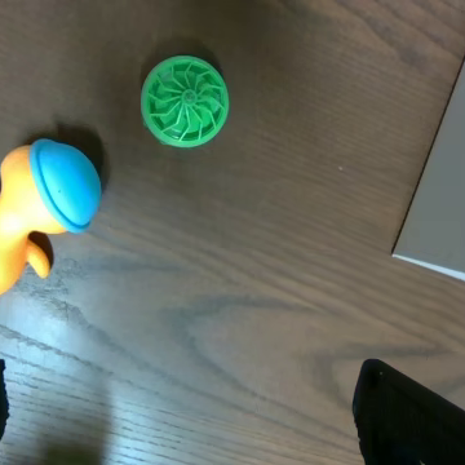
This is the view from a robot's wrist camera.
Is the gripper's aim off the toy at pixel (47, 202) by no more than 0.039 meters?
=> No
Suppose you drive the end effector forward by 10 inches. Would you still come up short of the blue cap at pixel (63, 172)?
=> No
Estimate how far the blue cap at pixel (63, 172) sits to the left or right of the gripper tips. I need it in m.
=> Maybe 0.056 meters left.
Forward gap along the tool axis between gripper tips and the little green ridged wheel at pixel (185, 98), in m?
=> Still 0.177 meters.
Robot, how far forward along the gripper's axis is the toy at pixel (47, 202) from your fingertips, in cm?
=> 12.7 centimeters ahead.
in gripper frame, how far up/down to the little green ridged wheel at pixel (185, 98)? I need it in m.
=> You'd move 0.036 meters up.
